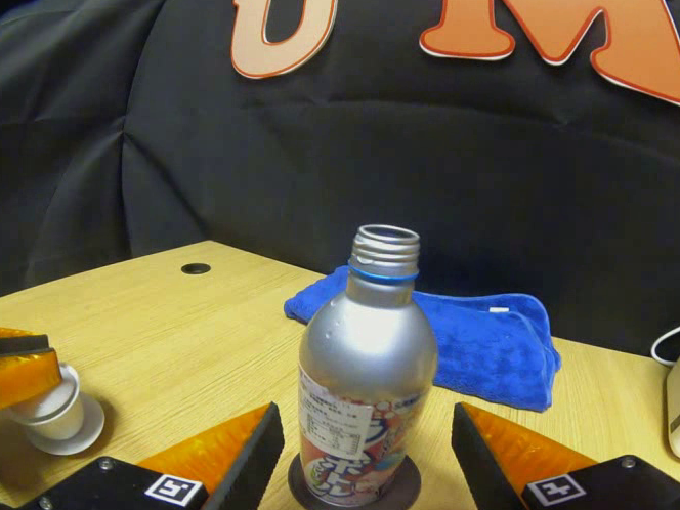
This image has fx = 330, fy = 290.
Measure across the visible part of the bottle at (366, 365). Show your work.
True span ≈ 5.0 cm
Opposite edges: (300, 365), (435, 365)
Span in pixels = 435 − 300 = 135 px
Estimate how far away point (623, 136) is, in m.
0.237
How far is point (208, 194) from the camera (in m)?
0.587
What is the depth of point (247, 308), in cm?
40.9
